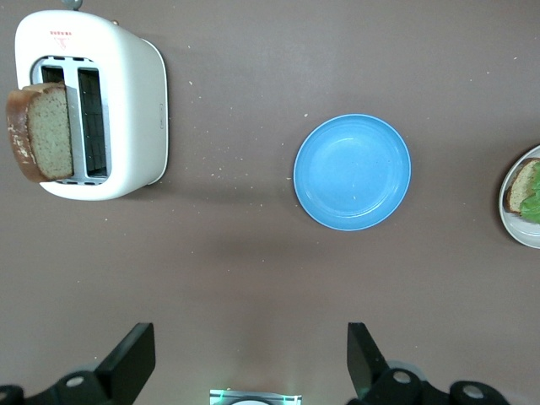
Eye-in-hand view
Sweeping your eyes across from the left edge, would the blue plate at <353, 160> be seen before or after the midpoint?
After

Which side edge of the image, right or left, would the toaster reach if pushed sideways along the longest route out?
Right

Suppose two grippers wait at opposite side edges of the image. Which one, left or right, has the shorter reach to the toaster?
Left

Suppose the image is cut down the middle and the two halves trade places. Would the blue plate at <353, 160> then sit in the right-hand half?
No

